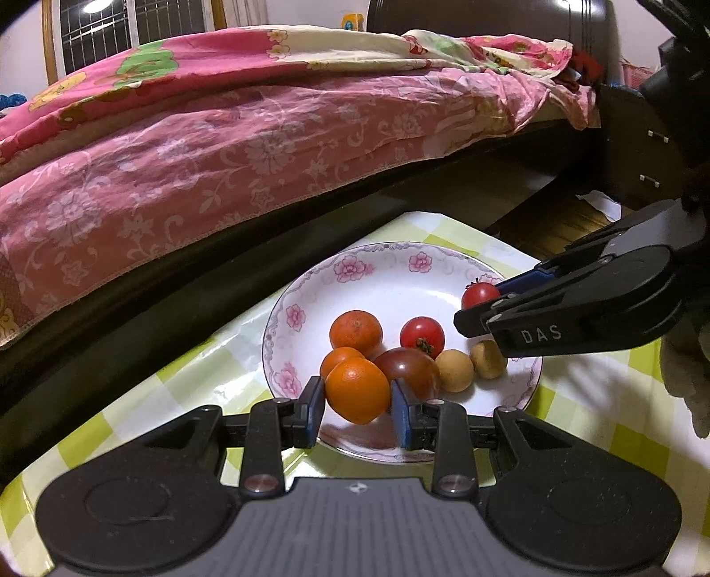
Operator: Estimate how far from the lens the spot at pixel (164, 194) is. In meters, please.
Robot: 0.194 meters
Operator: What depth does the camera see the spot at pixel (268, 454) at in meters?
Robot: 0.072 meters
Operator: Give the range difference of the spot at pixel (464, 128) relative to the spot at pixel (488, 397). In meters, please.
Robot: 0.187 meters
Operator: What's the depth to the spot at pixel (404, 178) in meters?
Robot: 0.339 meters
Operator: Depth of the spot at pixel (568, 391) from the viewer in meters?
Robot: 0.192 meters
Operator: the depth at the spot at pixel (132, 209) in meters?
Robot: 0.181 meters
